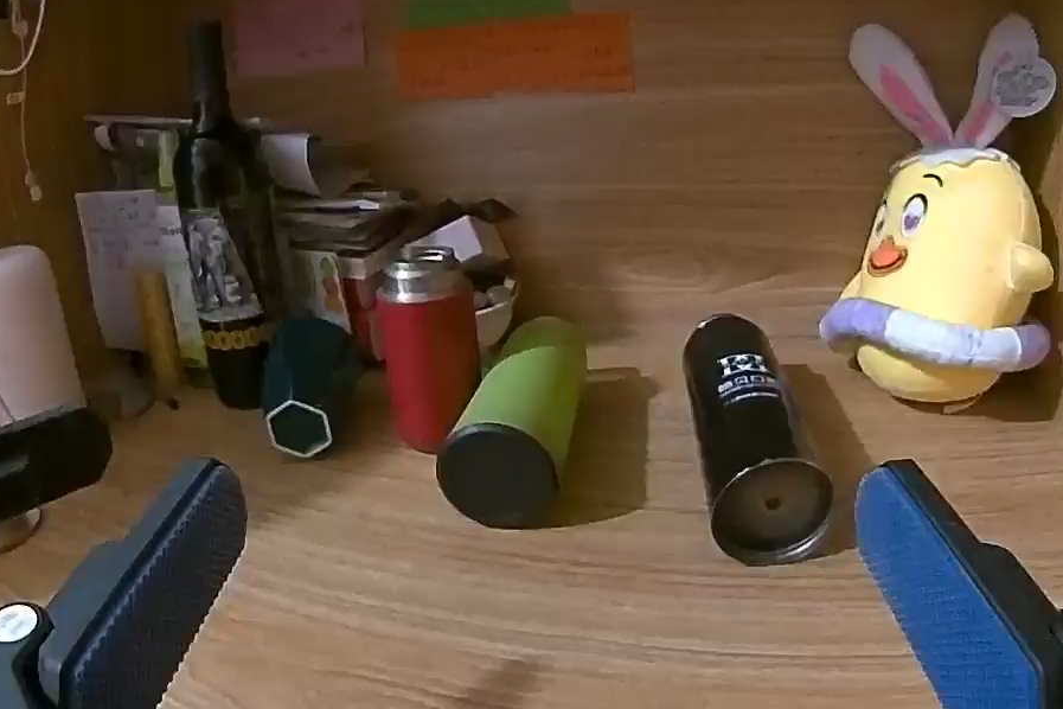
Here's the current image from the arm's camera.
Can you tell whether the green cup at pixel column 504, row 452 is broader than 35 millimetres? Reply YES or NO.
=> YES
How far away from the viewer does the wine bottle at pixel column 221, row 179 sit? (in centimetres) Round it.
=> Close to 49 centimetres.
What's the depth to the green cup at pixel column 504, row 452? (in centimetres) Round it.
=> Roughly 37 centimetres.
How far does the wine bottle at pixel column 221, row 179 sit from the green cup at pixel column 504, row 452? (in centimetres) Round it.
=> It's about 29 centimetres.
